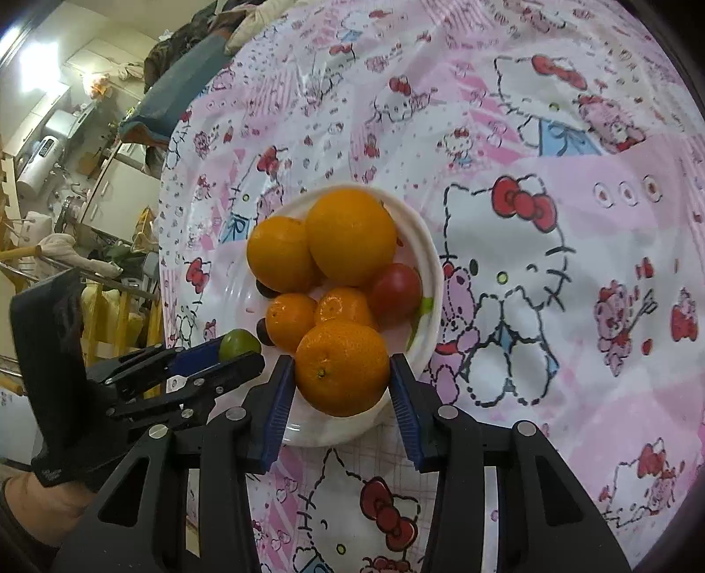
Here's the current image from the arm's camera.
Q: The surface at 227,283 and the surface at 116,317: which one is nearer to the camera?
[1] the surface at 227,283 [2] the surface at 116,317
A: [1]
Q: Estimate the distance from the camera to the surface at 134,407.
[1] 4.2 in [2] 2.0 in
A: [1]
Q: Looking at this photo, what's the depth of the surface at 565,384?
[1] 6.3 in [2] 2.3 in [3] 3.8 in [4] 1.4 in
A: [3]
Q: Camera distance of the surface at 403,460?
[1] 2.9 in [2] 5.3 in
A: [2]
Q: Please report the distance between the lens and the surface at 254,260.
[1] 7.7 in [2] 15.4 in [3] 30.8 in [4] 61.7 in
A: [1]
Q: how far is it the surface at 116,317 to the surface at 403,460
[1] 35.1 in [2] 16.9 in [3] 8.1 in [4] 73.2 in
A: [4]
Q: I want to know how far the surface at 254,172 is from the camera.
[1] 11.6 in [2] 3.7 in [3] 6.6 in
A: [1]
